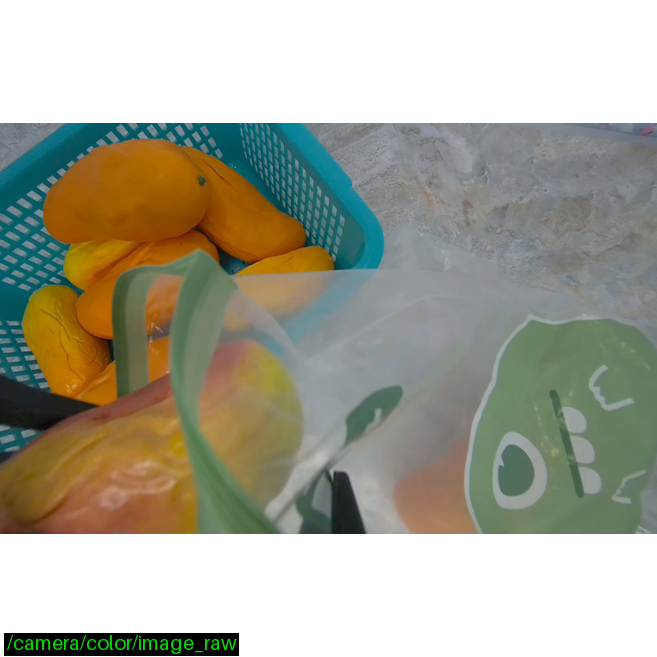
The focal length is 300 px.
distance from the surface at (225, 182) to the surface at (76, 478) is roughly 27.0 cm
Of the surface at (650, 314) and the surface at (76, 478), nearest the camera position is the surface at (76, 478).
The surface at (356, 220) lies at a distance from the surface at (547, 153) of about 28.5 cm.
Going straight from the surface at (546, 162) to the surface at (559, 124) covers 5.5 cm.
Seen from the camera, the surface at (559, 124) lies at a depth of 34.1 cm.
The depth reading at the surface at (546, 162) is 33.3 cm.
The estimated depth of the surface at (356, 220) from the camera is 22.6 cm.
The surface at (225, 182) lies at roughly 28.7 cm from the camera.
